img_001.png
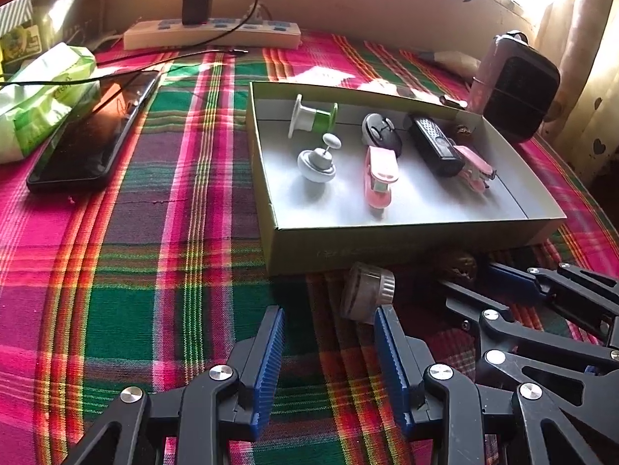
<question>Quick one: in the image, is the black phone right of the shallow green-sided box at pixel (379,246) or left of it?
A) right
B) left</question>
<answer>B</answer>
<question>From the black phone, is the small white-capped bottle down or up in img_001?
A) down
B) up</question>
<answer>A</answer>
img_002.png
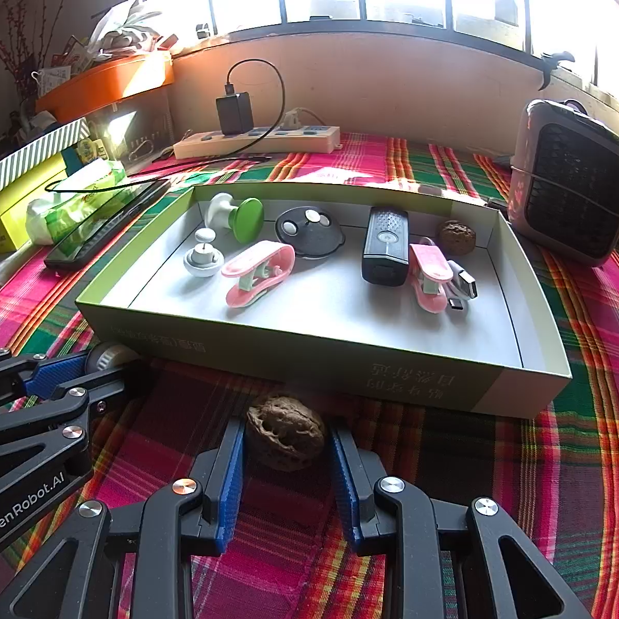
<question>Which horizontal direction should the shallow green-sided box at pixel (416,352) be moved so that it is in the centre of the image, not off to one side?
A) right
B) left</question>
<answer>B</answer>
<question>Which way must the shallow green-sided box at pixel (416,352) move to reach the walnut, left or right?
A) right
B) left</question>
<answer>B</answer>
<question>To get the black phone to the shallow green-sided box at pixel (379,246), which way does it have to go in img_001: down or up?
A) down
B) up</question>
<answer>A</answer>
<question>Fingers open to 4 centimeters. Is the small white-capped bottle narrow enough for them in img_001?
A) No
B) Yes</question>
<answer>B</answer>
